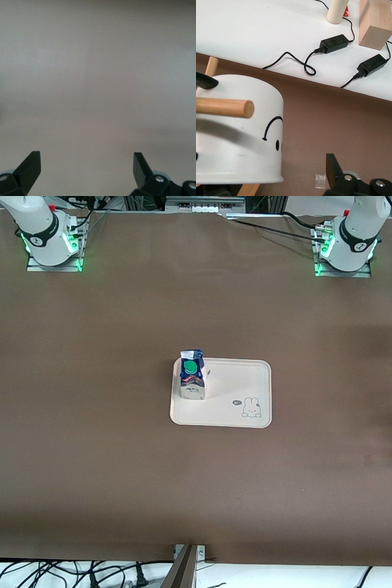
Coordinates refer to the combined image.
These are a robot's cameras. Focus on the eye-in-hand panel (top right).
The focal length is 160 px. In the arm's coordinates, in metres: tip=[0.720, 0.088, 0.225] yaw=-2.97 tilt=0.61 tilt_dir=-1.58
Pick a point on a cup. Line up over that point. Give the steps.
Cup: pixel (230, 154)
Spot straight below the gripper: (280, 174)
Offset right in the picture ≈ -0.042 m
Offset up in the picture ≈ -0.006 m (as if seen from straight overhead; perspective puts the point's pixel above the landing spot)
Picture right, in the arm's axes = (cos(yaw), sin(yaw)) = (cos(-2.97), sin(-2.97)) = (-0.985, -0.171)
Picture up, in the arm's axes = (-sin(yaw), cos(yaw)) = (0.171, -0.985)
Move = offset right * picture right + offset up * picture up = -0.042 * (-0.985, -0.171) + (-0.006) * (0.171, -0.985) = (0.040, 0.013) m
Target = tip + move = (0.720, 0.088) + (0.040, 0.013) = (0.760, 0.101) m
Distance to move = sqrt(0.040^2 + 0.013^2) = 0.042 m
Lined up before moving (within 0.02 m)? 0.042 >= 0.02, so no
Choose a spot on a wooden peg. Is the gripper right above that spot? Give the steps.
Wooden peg: pixel (210, 106)
Spot straight below the gripper: (280, 174)
Offset right in the picture ≈ -0.048 m
Offset up in the picture ≈ 0.012 m
Picture right, in the arm's axes = (cos(yaw), sin(yaw)) = (cos(-2.97), sin(-2.97)) = (-0.985, -0.171)
Picture up, in the arm's axes = (-sin(yaw), cos(yaw)) = (0.171, -0.985)
Move = offset right * picture right + offset up * picture up = -0.048 * (-0.985, -0.171) + 0.012 * (0.171, -0.985) = (0.049, -0.004) m
Target = tip + move = (0.720, 0.088) + (0.049, -0.004) = (0.769, 0.084) m
Distance to move = sqrt(0.049^2 + (-0.004)^2) = 0.049 m
Lined up (within 0.02 m)? 0.049 >= 0.02, so no
